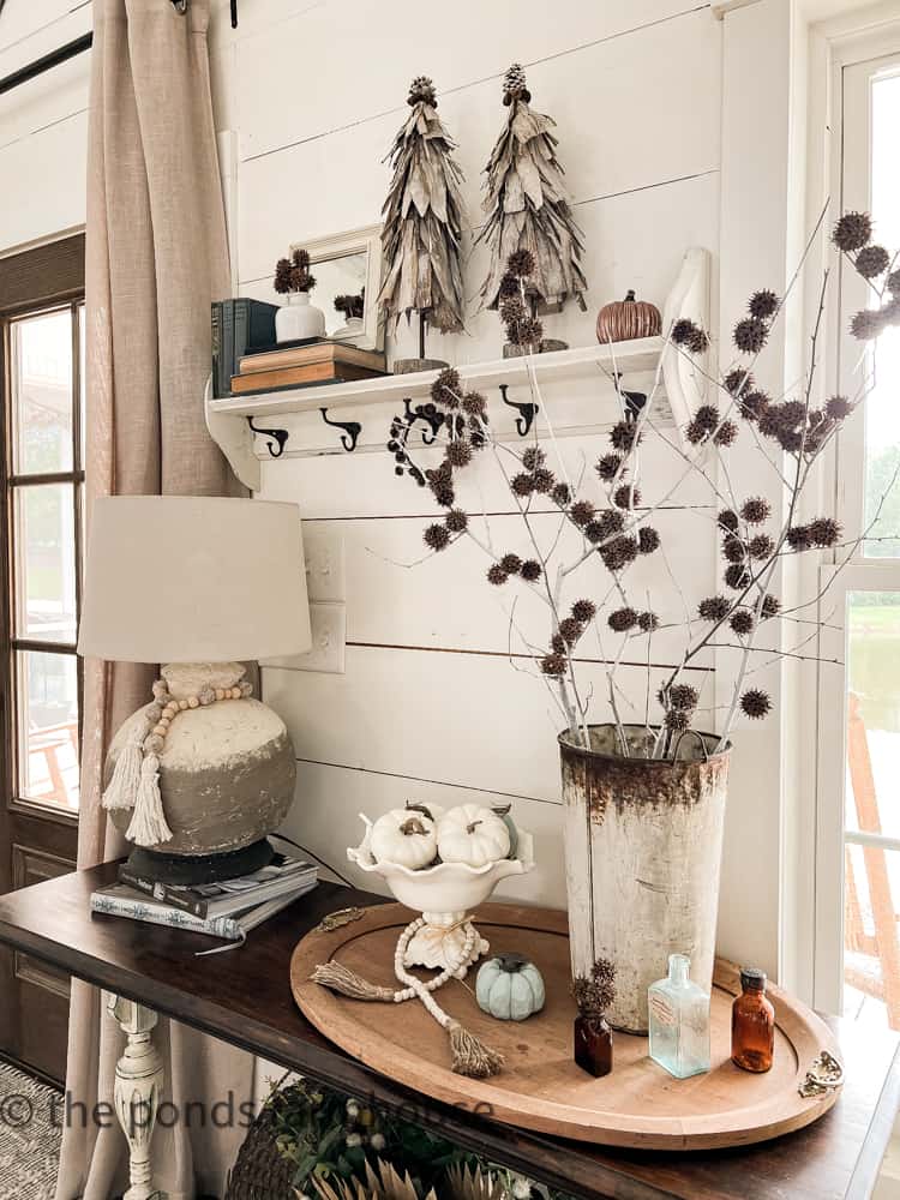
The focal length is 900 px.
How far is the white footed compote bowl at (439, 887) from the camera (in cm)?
119.7
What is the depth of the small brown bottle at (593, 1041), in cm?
95.7
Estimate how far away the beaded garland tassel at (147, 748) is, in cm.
139.6
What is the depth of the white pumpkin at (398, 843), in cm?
118.7
